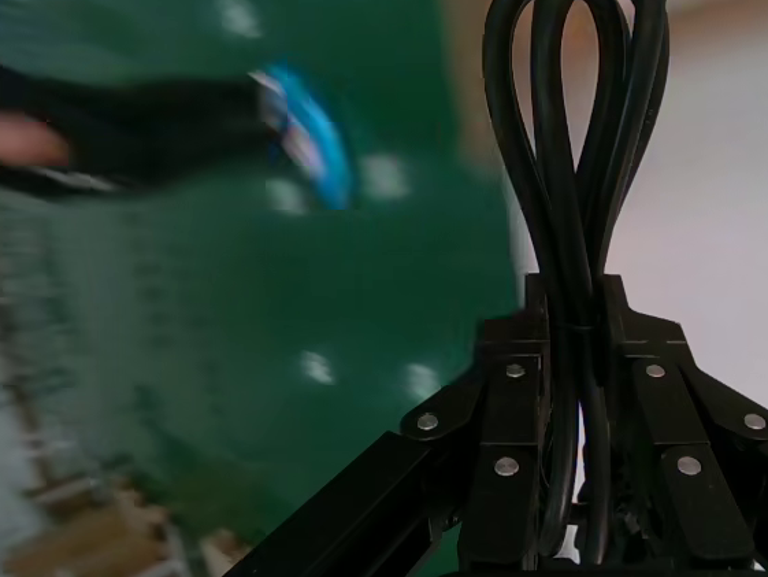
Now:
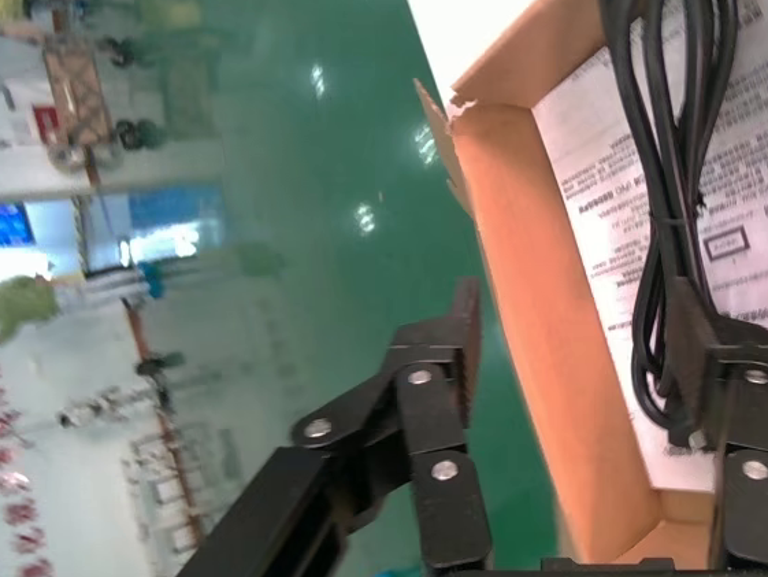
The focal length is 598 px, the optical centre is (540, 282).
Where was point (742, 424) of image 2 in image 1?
on the gripper
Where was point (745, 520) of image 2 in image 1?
on the gripper
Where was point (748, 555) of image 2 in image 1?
on the gripper
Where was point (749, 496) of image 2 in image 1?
on the gripper
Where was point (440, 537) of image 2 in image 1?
on the gripper
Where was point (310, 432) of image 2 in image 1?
on the gripper
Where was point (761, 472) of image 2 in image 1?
on the gripper
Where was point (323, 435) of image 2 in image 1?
on the gripper
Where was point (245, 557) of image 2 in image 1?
on the gripper
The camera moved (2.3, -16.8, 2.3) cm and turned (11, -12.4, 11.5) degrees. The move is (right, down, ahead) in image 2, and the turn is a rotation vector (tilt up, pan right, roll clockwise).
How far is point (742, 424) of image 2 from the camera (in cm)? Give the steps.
In image 1: it moves with the camera, so can't triangulate
Depth by eye ~ 10.4 cm
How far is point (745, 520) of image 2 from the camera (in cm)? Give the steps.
In image 1: it moves with the camera, so can't triangulate
Depth by eye ~ 8.4 cm
